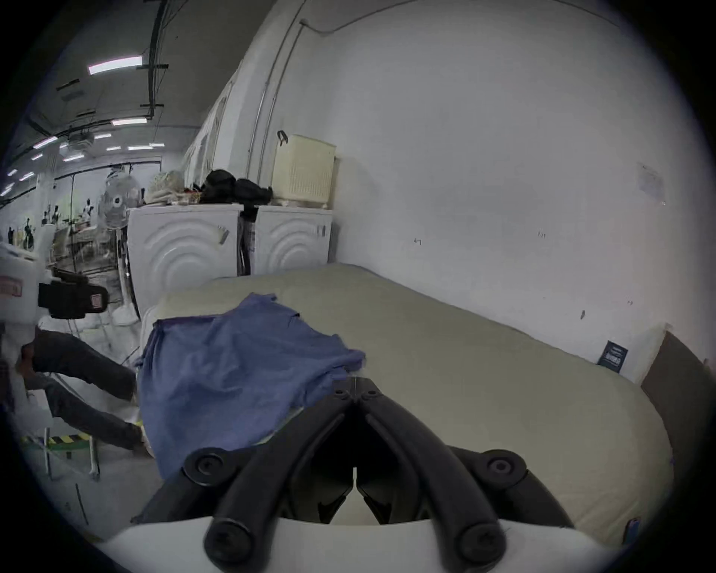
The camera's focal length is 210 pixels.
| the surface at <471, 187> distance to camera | 36.0 inches |
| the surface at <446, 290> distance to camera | 43.1 inches |
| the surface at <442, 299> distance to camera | 44.1 inches |
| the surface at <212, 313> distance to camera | 21.9 inches |
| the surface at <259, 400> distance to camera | 12.9 inches |
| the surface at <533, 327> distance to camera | 31.4 inches |
